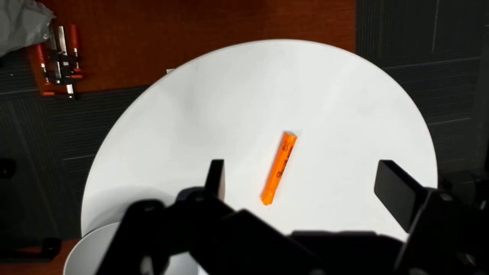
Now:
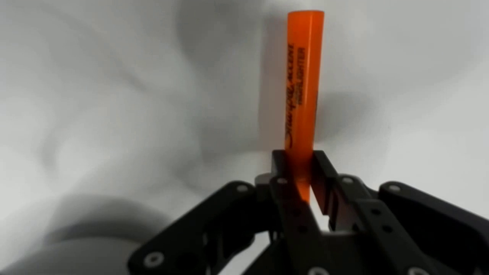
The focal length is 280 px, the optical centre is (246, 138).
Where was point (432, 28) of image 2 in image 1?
[320, 167]
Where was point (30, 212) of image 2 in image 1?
[123, 189]
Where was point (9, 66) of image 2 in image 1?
[158, 127]
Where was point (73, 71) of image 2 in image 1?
[183, 138]
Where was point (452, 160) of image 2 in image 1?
[316, 220]
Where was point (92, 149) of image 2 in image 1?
[172, 170]
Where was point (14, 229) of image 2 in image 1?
[108, 195]
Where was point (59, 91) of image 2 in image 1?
[173, 143]
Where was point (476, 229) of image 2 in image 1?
on the gripper
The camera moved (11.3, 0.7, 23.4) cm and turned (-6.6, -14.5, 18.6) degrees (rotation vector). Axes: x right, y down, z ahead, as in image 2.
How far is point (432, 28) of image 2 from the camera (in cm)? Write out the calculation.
In image 1: (320, 167)
Lens distortion: small
Without the rotation = (320, 167) rotated by (6.6, 14.5, -18.6) degrees = (403, 96)
Disparity in y = 96 − 28 = 68 px
Pixels from centre = 96 − 138 = -42 px
Depth = (focal length × move down − pixels from centre × move ahead) ÷ disparity = (280 × 0.7 − (-42) × 23.4) ÷ 68 = (196 − (-982.8)) ÷ 68 = 1178.8 ÷ 68 = 17.3 cm
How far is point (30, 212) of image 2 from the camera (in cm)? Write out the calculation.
In image 1: (123, 189)
Lens distortion: small
Without the rotation = (123, 189) rotated by (6.6, 14.5, -18.6) degrees = (216, 177)
Disparity in x = 216 − 30 = 186 px
Pixels from centre = 216 − 246 = -30 px
Depth = (focal length × move right − pixels from centre × move ahead) ÷ disparity = (280 × 11.3 − (-30) × 23.4) ÷ 186 = (3164 − (-702)) ÷ 186 = 3866 ÷ 186 = 20.8 cm
